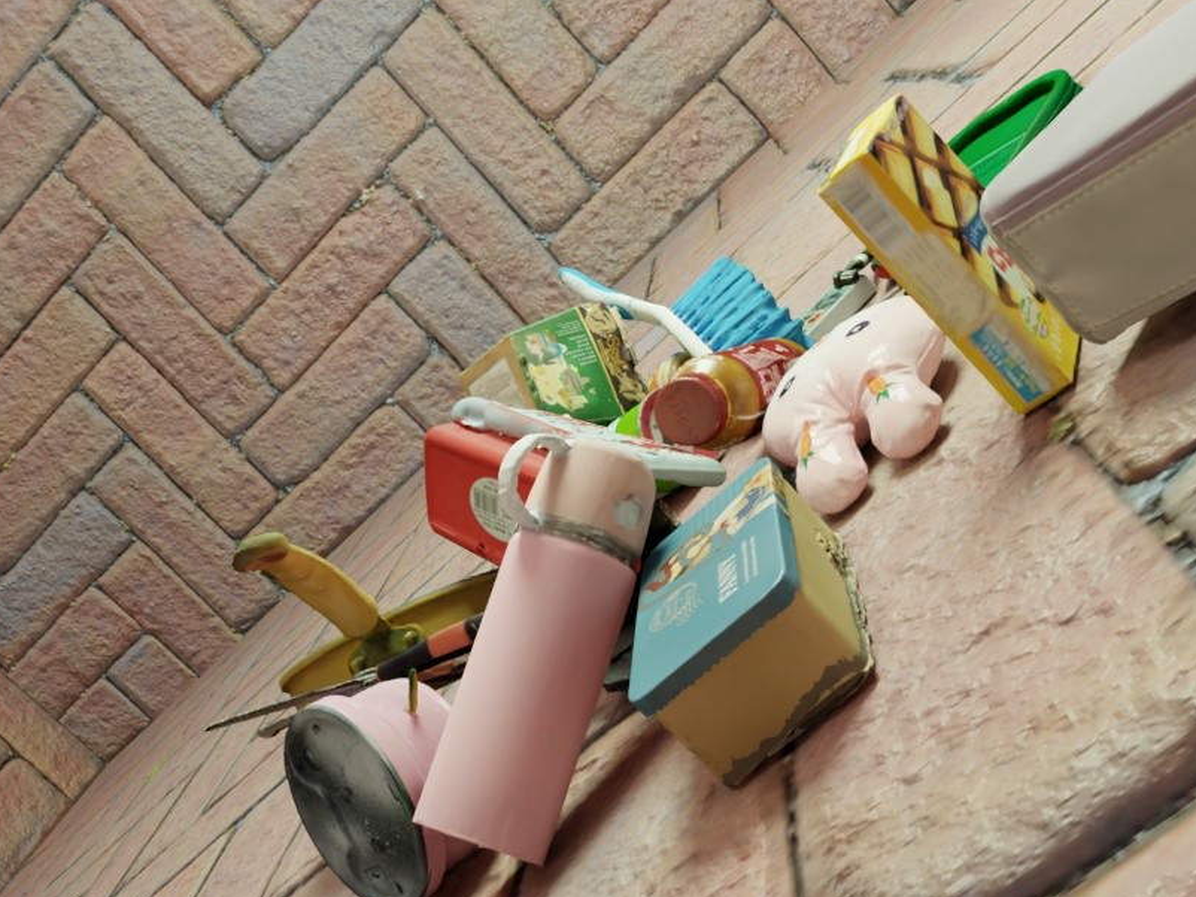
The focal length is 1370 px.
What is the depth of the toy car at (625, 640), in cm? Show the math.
Edge pixels: (668, 504), (613, 692)
Actual size parallel to the image plane ≈ 11.1 cm
Apparent size = √((668 − 613)² + (692 − 504)²) = 196 px
Depth = focal length × actual size ÷ apparent size = 1370 × 11.1 ÷ 196 = 77.6 cm
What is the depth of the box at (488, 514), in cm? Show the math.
Edge pixels: (438, 425), (718, 484)
Actual size parallel to the image plane ≈ 17.0 cm
Apparent size = √((718 − 438)² + (484 − 425)²) = 286 px
Depth = focal length × actual size ÷ apparent size = 1370 × 17.0 ÷ 286 = 81.4 cm
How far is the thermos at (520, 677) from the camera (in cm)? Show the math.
Edge pixels: (591, 440), (487, 848)
Actual size parallel to the image plane ≈ 20.1 cm
Apparent size = √((591 − 487)² + (848 − 440)²) = 421 px
Depth = focal length × actual size ÷ apparent size = 1370 × 20.1 ÷ 421 = 65.4 cm
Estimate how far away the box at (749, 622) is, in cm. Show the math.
Edge pixels: (633, 707), (837, 535)
Actual size parallel to the image plane ≈ 11.7 cm
Apparent size = √((837 − 633)² + (707 − 535)²) = 267 px
Depth = focal length × actual size ÷ apparent size = 1370 × 11.7 ÷ 267 = 60.0 cm
